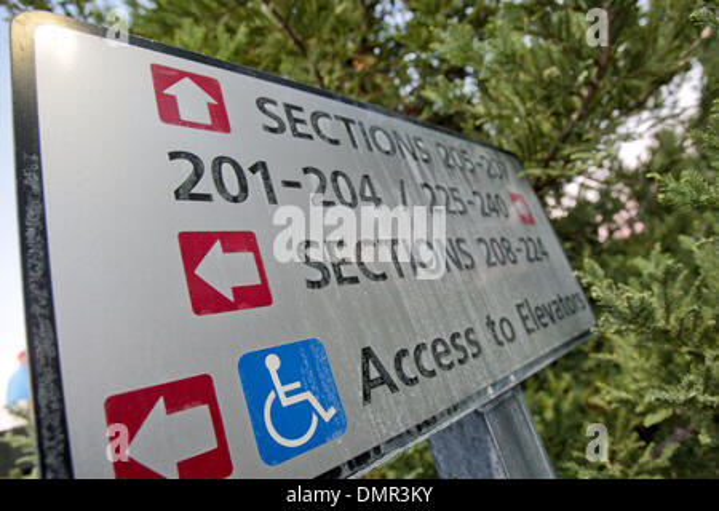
**Question:** Tell me how far into the scene the red arrow pointing left seen at [224, 272] sits, measured from the camera. Give it in centimeters. Just the number.
**Answer:** 66.8

**Question:** I'd like the distance from the camera to point [384, 398]. Give it in centimeters. Just the number.
**Answer:** 74.2

**Question:** Which of the white directional sign and point [87, 326] is the camera farther from?
**Answer:** white directional sign

**Question:** Quick one: the blue wheelchair symbol or point [400, 318], which is farther out from the camera?
**Answer:** point [400, 318]

**Question:** How far back from the lens is point [336, 267]? Give it in centimeters. Just the number.
**Answer:** 79.7

**Question:** Quick check: how far is the white directional sign seen at [261, 267] from the red arrow pointing left seen at [224, 272]? Give it in centimeters. Just the number.
**Answer:** 5.9

